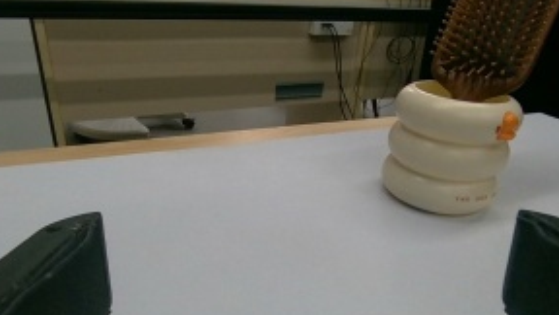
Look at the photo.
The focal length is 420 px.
(1) What width must the gripper clear to close on the cream holder?
Solution: 9.7 cm
(2) Need depth of the hairbrush from the camera.
Solution: 34.1 cm
